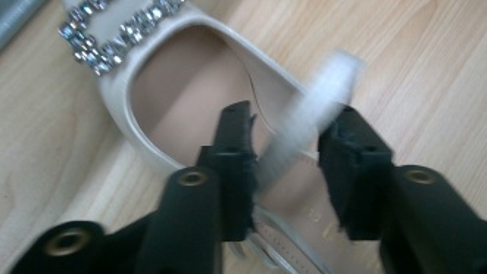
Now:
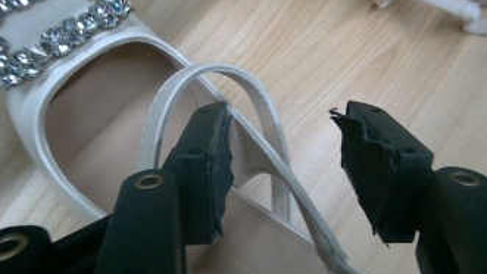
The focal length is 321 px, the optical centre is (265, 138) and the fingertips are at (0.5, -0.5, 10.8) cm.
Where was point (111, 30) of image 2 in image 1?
[172, 16]
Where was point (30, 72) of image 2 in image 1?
[116, 60]
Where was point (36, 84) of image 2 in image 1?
[120, 69]
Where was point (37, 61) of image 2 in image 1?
[119, 50]
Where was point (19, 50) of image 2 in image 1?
[105, 43]
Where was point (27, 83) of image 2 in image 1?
[114, 69]
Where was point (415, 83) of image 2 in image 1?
[461, 31]
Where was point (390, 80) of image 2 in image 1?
[434, 31]
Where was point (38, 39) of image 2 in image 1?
[118, 32]
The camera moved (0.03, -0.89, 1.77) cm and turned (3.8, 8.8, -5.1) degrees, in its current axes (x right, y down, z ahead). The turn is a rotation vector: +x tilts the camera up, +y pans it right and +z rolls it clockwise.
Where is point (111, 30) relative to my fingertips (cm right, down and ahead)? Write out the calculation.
Same point in image 1: (172, 16)
Lens distortion: small
With the camera's turn undone = (172, 16) rotated by (-3.8, -8.8, 5.1) degrees = (130, 24)
Parallax in x = 130 - 111 = 19 px
Pixels from centre = 130 - 265 = -135 px
Depth = (focal length · move right - pixels from centre · move ahead) / parallax = (321 · 0.03 - (-135) · 1.77) / 19 = (9.63 - (-238.95)) / 19 = 248.58 / 19 = 13.1 cm
Right of the camera = (x - centre x) · depth / focal length = (111 - 265) · 13.1 / 321 = -6.3 cm
Down from the camera = (y - centre y) · depth / focal length = (30 - 138) · 13.1 / 321 = -4.4 cm
Offset = (right, down, depth) - fingertips = (-6.3, -4.4, 13.1) - (0.5, -0.5, 10.8) = (-6.8, -3.9, 2.3) cm
Between the fingers? no
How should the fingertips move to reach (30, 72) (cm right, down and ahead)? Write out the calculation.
Same point in image 1: (116, 60)
Lens distortion: small
With the camera's turn undone = (116, 60) rotated by (-3.8, -8.8, 5.1) degrees = (62, 60)
Parallax in x = 62 - 30 = 32 px
Pixels from centre = 62 - 265 = -203 px
Depth = (focal length · move right - pixels from centre · move ahead) / parallax = (321 · 0.03 - (-203) · 1.77) / 32 = (9.63 - (-359.31)) / 32 = 368.94 / 32 = 11.5 cm
Right of the camera = (x - centre x) · depth / focal length = (30 - 265) · 11.5 / 321 = -8.4 cm
Down from the camera = (y - centre y) · depth / focal length = (72 - 138) · 11.5 / 321 = -2.4 cm
Offset = (right, down, depth) - fingertips = (-8.4, -2.4, 11.5) - (0.5, -0.5, 10.8) = (-8.9, -1.9, 0.7) cm
Between the fingers? no
